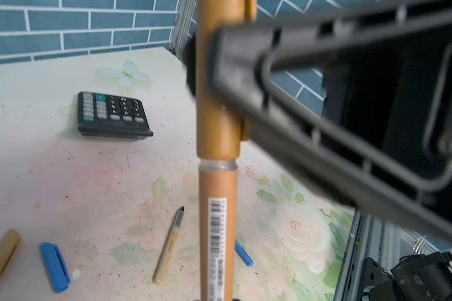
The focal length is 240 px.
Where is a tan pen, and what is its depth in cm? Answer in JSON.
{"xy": [168, 248], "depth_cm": 34.3}
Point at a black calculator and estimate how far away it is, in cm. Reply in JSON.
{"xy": [109, 115], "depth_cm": 43.9}
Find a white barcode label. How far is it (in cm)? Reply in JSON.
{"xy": [215, 203], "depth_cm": 6.9}
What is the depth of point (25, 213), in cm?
30.8
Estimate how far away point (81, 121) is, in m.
0.403
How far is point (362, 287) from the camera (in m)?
0.434
